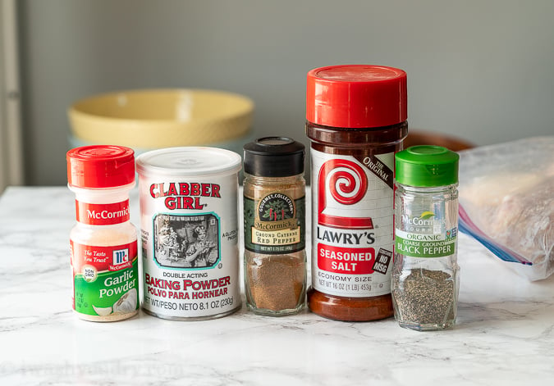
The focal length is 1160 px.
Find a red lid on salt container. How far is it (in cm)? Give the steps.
Position in the image: (356, 96)
Endpoints: (306, 96), (407, 96)
Apparent size = 407 - 306 = 101 px
Real size ≈ 6.4 cm
Distance from the camera = focal length · real size / apparent size = 1160 · 6.4 / 101 = 73.5 cm
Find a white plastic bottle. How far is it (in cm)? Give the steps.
Position in the image: (103, 233)
Endpoints: (98, 146), (107, 320)
Apparent size = √((107 - 98)² + (320 - 146)²) = 174 px
Real size ≈ 11.3 cm
Distance from the camera = focal length · real size / apparent size = 1160 · 11.3 / 174 = 75.3 cm
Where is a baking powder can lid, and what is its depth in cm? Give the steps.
Position in the image: (189, 161)
Endpoints: (136, 162), (240, 161)
Apparent size = √((240 - 136)² + (162 - 161)²) = 104 px
Real size ≈ 6.9 cm
Distance from the camera = focal length · real size / apparent size = 1160 · 6.9 / 104 = 77.0 cm
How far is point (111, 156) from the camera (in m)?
0.749
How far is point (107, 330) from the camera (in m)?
0.762
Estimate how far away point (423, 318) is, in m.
0.755
